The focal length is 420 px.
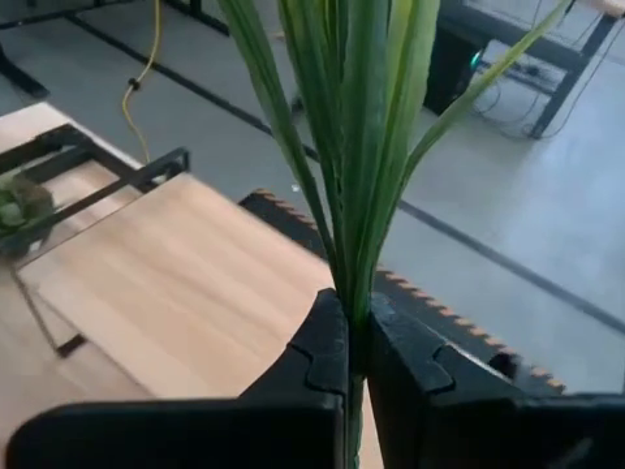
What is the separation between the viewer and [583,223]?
2.255 metres

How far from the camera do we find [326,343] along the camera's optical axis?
7.5 centimetres

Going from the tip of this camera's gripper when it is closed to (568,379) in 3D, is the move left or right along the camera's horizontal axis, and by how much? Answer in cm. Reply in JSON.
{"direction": "right", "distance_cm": 96.0}

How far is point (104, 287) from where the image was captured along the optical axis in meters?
0.371

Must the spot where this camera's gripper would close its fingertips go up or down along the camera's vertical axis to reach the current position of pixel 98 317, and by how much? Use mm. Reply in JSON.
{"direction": "down", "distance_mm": 50}

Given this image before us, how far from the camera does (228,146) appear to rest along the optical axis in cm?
211.1

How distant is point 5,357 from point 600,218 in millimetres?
2709

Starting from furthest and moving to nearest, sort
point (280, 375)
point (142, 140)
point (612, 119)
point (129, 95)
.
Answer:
point (612, 119) > point (129, 95) > point (142, 140) > point (280, 375)

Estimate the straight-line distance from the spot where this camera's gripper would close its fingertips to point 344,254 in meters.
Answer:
0.017

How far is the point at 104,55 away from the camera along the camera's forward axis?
2464 mm

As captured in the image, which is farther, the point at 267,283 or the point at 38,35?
the point at 38,35

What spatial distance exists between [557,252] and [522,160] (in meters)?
0.762

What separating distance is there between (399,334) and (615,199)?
299.6cm

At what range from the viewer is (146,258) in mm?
400

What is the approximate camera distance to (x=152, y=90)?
231.6cm

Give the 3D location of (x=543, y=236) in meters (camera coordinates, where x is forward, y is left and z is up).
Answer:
(2.126, -1.188, -0.010)

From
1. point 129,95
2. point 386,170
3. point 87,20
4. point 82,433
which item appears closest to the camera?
point 82,433

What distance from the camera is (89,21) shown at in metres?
2.708

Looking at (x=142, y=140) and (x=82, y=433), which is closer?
(x=82, y=433)

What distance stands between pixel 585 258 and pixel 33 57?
309.2 centimetres

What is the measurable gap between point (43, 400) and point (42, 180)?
329 mm

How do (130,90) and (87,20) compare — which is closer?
(130,90)

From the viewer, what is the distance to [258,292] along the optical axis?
0.395 m

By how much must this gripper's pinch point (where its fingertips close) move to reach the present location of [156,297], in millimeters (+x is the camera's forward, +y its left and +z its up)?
(264, 150, -37)

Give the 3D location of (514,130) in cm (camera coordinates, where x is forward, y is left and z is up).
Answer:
(283.7, -138.7, 70.9)

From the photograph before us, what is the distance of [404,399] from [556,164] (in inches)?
118.59

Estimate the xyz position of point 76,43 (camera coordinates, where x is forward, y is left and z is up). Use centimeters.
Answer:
(248.7, 139.3, 112.6)
